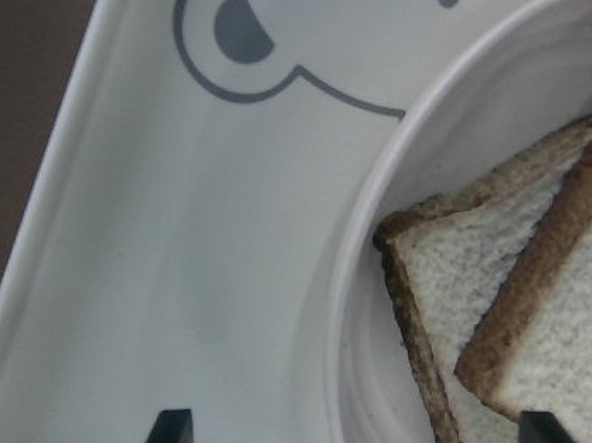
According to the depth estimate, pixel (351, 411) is 21.4 centimeters from the camera.
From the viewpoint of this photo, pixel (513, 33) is 18.7 centimeters away.
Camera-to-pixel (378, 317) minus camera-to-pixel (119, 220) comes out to 4.6 centimeters.
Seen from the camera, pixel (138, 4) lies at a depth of 15.2 centimeters.
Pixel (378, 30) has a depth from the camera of 18.0 centimeters.
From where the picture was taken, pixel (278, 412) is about 20.0 centimeters away.
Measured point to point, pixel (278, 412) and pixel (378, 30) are 11.6 centimeters apart.
